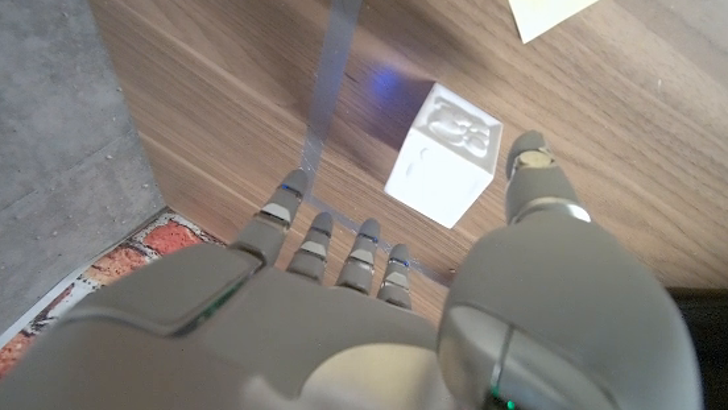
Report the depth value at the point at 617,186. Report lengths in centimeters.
18.0 centimeters
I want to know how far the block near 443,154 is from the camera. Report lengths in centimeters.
16.2 centimeters
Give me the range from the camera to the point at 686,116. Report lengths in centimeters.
14.2 centimeters
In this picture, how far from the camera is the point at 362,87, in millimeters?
219 millimeters
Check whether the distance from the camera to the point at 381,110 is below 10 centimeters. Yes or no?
No
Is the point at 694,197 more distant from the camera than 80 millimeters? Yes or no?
Yes
